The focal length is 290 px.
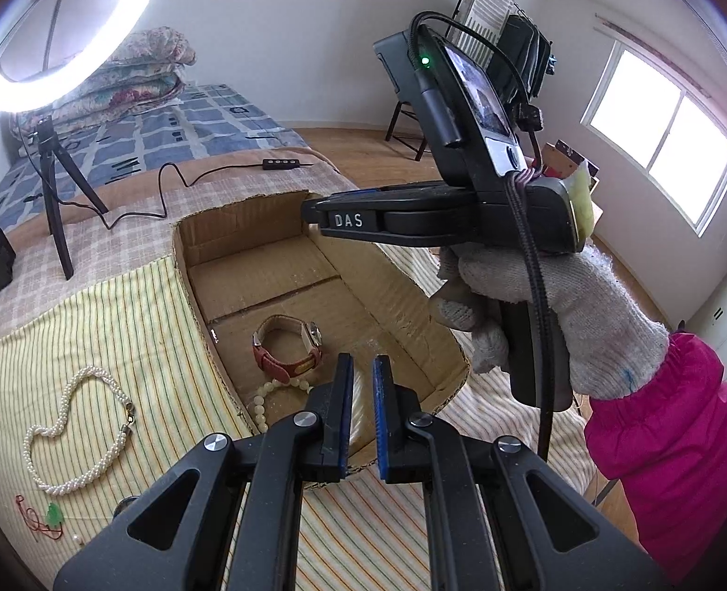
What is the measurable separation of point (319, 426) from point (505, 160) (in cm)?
11.6

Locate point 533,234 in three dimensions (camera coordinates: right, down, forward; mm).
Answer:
(59, -21, 86)

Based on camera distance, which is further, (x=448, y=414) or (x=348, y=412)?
(x=448, y=414)

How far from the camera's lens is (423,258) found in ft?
1.255

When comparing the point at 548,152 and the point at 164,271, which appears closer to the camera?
the point at 164,271

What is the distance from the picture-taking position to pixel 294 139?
618 mm

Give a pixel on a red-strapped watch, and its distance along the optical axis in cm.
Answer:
(288, 348), 24.3 cm

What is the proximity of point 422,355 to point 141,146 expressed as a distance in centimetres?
73.5

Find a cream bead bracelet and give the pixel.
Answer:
[279,392]

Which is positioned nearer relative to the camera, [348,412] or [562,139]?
[348,412]

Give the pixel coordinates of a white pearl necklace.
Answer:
(75,444)

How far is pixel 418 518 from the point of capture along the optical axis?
0.175 metres

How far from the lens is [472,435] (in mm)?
234

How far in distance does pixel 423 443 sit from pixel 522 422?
256mm

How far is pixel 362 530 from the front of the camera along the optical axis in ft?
0.529

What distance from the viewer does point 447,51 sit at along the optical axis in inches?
3.22

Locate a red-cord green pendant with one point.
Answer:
(50, 516)

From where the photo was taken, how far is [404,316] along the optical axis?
268mm

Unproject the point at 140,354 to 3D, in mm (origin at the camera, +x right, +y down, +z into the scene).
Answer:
(-196, 54, 194)

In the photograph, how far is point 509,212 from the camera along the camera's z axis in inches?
3.50

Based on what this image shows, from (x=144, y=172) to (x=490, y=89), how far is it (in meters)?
0.531

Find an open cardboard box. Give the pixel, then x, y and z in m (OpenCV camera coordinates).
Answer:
(398, 285), at (0.032, -0.010, 0.266)
